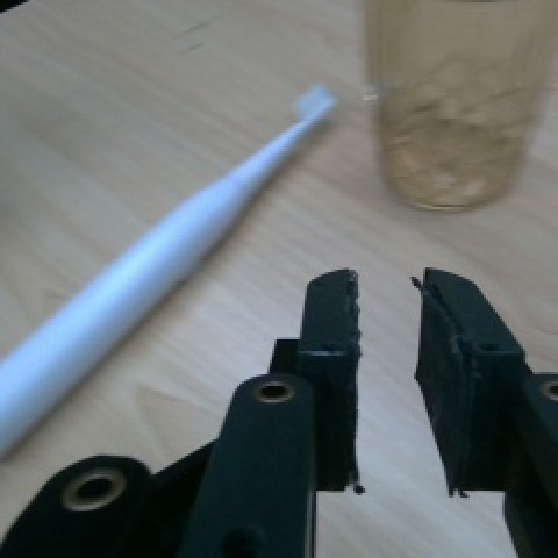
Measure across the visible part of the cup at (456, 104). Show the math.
True size ≈ 6.7 cm
Edges: (375, 104), (538, 104)
Size in pixels = 538 − 375 = 163 px
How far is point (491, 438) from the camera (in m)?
0.078
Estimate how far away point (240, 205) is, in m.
0.242
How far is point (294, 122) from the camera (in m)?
0.287
